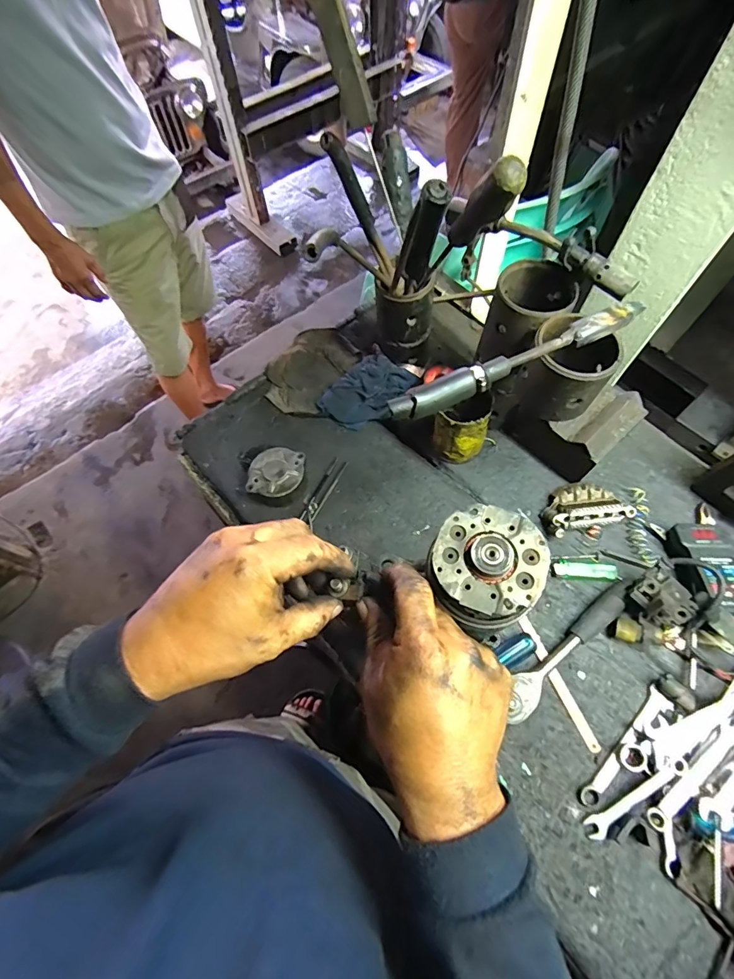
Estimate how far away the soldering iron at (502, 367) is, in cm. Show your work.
Opposite edges: (389, 417), (640, 304)
True span across the view ~ 27.4 cm
Apparent span = sqrt((640 - 389)**2 + (417 - 304)**2) = 275 px
Focal length ~ 430 px
Depth = focal length * true span / apparent span = 430 * 27.4 / 275 = 42.8 cm
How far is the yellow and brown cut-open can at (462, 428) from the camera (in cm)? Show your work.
Opposite edges: (468, 399), (467, 462)
True span across the view ~ 9.0 cm
Apparent span = sqrt((468 - 467)**2 + (462 - 399)**2) = 63 px
Depth = focal length * true span / apparent span = 430 * 9.0 / 63 = 61.4 cm
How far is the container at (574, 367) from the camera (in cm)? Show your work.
Opposite edges: (579, 315), (531, 414)
True span across the view ~ 12.2 cm
Apparent span = sqrt((579 - 531)**2 + (414 - 315)**2) = 110 px
Depth = focal length * true span / apparent span = 430 * 12.2 / 110 = 47.7 cm
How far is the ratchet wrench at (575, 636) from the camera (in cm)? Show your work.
Opposite edges: (632, 582), (507, 723)
True span across the view ~ 23.0 cm
Apparent span = sqrt((632 - 507)**2 + (723 - 582)**2) = 188 px
Depth = focal length * true span / apparent span = 430 * 23.0 / 188 = 52.6 cm
